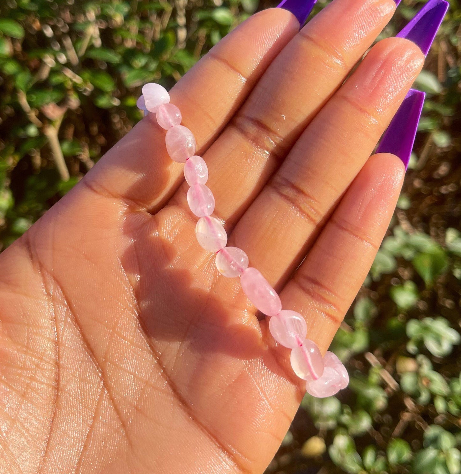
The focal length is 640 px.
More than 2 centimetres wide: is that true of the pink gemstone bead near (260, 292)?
no
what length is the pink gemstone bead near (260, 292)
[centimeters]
1.4 centimetres
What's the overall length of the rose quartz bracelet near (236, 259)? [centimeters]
9.4 centimetres
